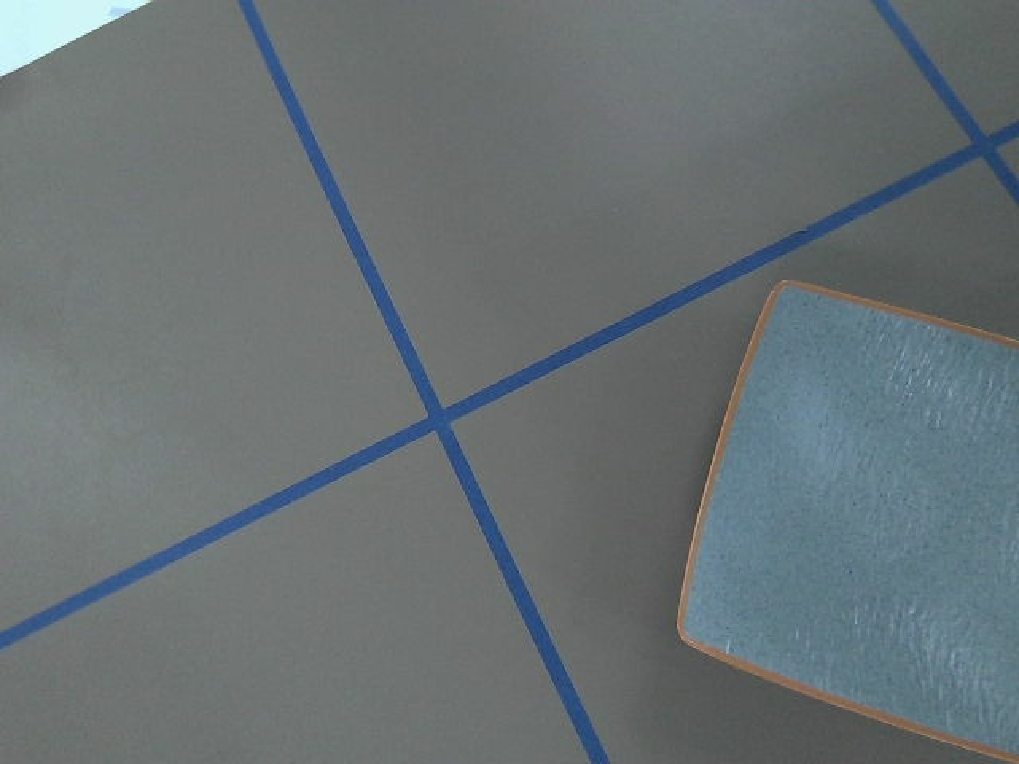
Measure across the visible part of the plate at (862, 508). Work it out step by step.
Real span ≈ 20.9 cm
Edges: (839, 705), (941, 321)
Span in pixels = √((941 − 839)² + (705 − 321)²) = 397 px
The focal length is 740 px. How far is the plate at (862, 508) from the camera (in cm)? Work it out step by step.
Depth = focal length × real span ÷ span in pixels = 740 × 20.9 ÷ 397 = 39.0 cm
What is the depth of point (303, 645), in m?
0.46
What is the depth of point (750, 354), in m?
0.41
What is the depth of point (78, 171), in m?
0.55
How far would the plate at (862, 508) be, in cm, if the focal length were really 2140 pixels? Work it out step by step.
Depth = focal length × real span ÷ span in pixels = 2140 × 20.9 ÷ 397 = 112.7 cm
